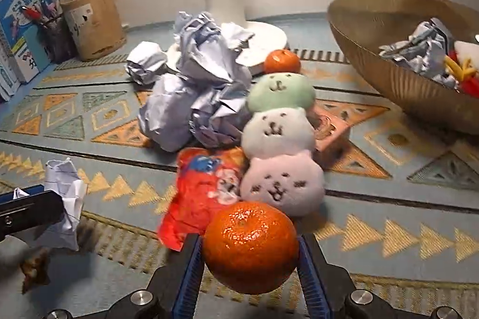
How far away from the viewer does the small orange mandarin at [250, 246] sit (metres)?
0.102 metres.
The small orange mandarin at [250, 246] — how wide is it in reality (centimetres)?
3.8 centimetres.
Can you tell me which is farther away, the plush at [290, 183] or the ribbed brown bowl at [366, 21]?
The ribbed brown bowl.
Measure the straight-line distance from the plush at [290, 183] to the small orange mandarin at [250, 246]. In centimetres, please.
7.5 centimetres.
